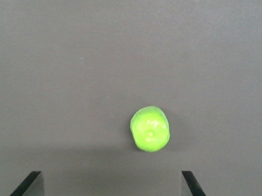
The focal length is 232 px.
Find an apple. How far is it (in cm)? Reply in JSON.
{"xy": [151, 128], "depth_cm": 36.3}
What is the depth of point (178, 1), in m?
0.396
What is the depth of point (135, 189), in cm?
44.7
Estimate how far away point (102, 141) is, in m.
0.439
